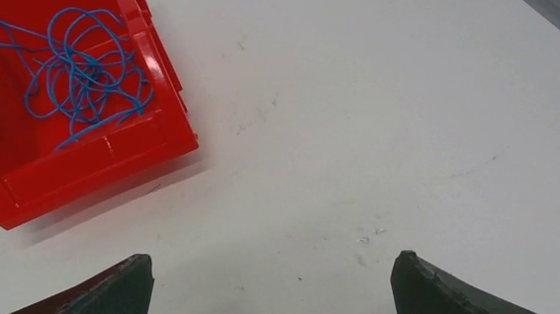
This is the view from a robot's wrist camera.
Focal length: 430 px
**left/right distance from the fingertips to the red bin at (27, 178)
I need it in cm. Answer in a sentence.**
I need to move sideways to line up with the red bin at (27, 178), and the move is 13.3 centimeters to the left.

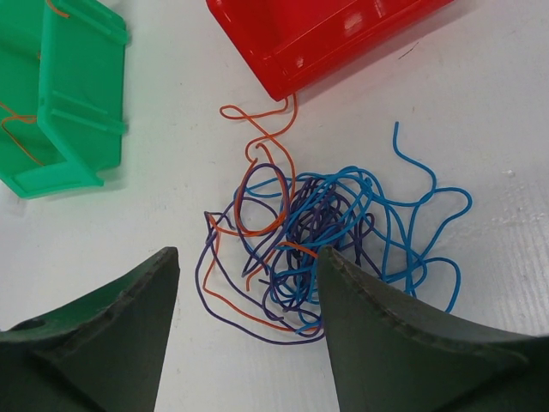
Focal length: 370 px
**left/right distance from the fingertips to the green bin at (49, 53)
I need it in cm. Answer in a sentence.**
I need to move sideways to line up with the green bin at (49, 53), and the move is 15.2 centimeters to the left.

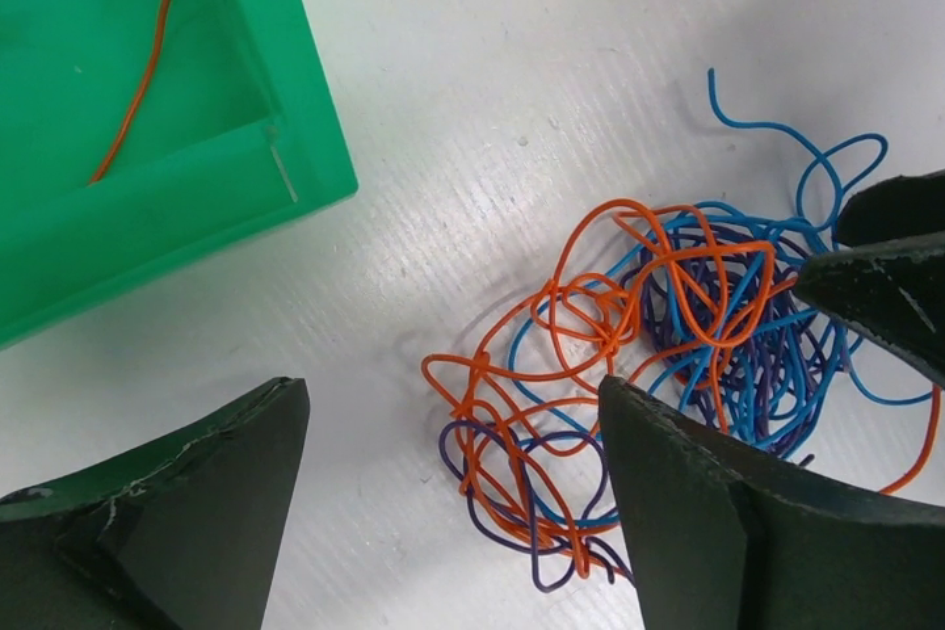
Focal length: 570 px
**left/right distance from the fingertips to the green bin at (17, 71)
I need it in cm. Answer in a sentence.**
I need to move sideways to line up with the green bin at (17, 71), and the move is 11.1 centimeters to the left.

